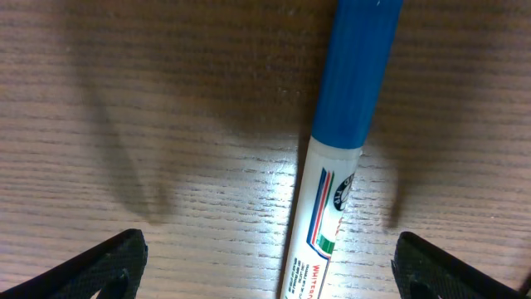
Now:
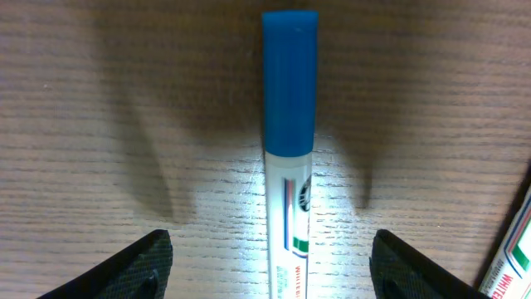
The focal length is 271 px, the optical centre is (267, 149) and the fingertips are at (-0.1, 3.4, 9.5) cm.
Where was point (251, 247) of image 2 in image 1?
[267, 243]
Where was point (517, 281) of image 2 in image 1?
out of view
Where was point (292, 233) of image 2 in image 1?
[319, 230]
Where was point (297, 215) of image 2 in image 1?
[329, 212]
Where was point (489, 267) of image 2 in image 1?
out of view
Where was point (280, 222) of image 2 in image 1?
[308, 216]
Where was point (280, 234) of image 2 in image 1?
[306, 229]
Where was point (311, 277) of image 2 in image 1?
[330, 278]
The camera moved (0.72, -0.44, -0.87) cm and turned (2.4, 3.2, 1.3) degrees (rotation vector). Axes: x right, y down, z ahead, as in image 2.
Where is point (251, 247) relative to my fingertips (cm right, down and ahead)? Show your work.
In image 1: (267, 243)
Lens distortion: small
With the camera's turn undone = (267, 243) rotated by (-2.4, -3.2, -1.3) degrees = (254, 256)
Disparity in y = 256 - 247 = 9 px, too small to triangulate
Depth ≈ 11.2 cm
Right of the camera = (x - centre x) · depth / focal length = (251 - 267) · 11.2 / 271 = -0.7 cm
Down from the camera = (y - centre y) · depth / focal length = (247 - 149) · 11.2 / 271 = 4.1 cm
From the fingertips = (right, down, depth) - fingertips = (-0.7, 4.1, 11.2) - (-0.1, 3.4, 9.5) = (-0.6, 0.7, 1.7) cm
If I closed now, would that point be between the fingertips? maybe
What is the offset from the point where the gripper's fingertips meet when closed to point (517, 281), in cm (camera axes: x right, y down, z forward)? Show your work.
In image 1: out of view, so can't triangulate
Depth ≈ 10.8 cm
Right of the camera = (x - centre x) · depth / focal length = (517 - 267) · 10.8 / 271 = 10.0 cm
Down from the camera = (y - centre y) · depth / focal length = (281 - 149) · 10.8 / 271 = 5.3 cm
From the fingertips = (right, down, depth) - fingertips = (10.0, 5.3, 10.8) - (-0.1, 3.4, 9.5) = (10.1, 1.9, 1.3) cm
If I closed now, would that point be between the fingertips? no
